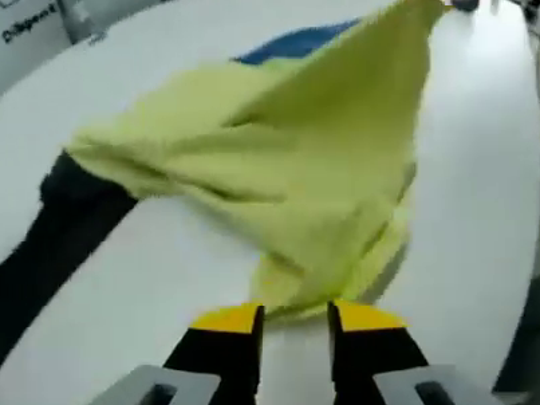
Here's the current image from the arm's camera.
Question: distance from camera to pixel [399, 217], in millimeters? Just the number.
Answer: 190

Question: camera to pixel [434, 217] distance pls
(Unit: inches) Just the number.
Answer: 7.5

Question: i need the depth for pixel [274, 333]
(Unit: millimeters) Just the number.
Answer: 157

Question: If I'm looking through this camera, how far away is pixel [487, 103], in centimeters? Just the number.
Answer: 27.7

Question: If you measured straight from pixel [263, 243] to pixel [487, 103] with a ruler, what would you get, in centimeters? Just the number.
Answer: 33.6

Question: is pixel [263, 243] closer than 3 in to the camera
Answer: Nope

